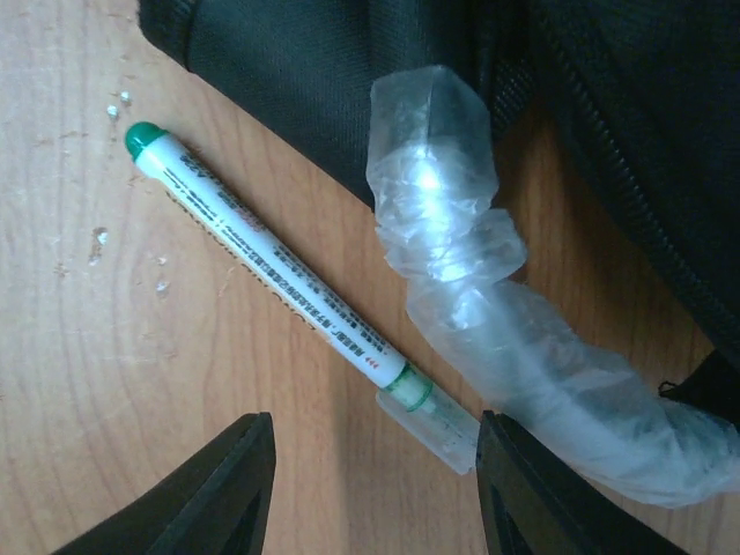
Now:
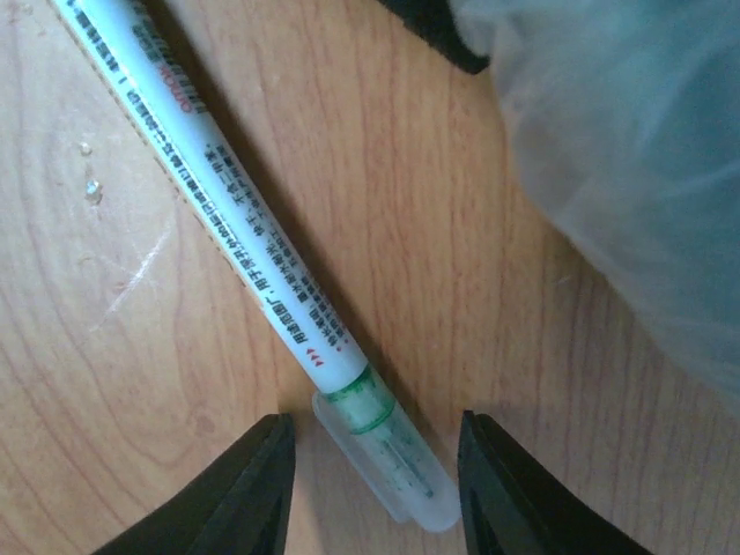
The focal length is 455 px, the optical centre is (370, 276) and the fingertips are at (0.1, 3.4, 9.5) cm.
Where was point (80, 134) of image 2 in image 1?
[160, 253]
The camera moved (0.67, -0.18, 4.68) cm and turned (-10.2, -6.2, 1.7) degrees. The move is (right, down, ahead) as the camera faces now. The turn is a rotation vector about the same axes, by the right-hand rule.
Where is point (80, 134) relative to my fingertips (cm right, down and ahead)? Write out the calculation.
In image 1: (160, 253)
Lens distortion: small
With the camera's turn undone = (160, 253) rotated by (10.2, 6.2, -1.7) degrees = (211, 178)
Parallax in x = 211 - 80 = 131 px
Pixels from centre = 211 - 370 = -159 px
Depth = (focal length × move right - pixels from centre × move ahead) / parallax = (455 × 0.67 - (-159) × 4.68) / 131 = (304.85 - (-744.12)) / 131 = 1048.97 / 131 = 8.0 cm
Right of the camera = (x - centre x) × depth / focal length = (80 - 370) × 8.0 / 455 = -5.1 cm
Down from the camera = (y - centre y) × depth / focal length = (134 - 276) × 8.0 / 455 = -2.5 cm
From the fingertips = (right, down, depth) - fingertips = (-5.1, -2.5, 8.0) - (0.1, 3.4, 9.5) = (-5.2, -5.9, -1.5) cm
Between the fingers? no
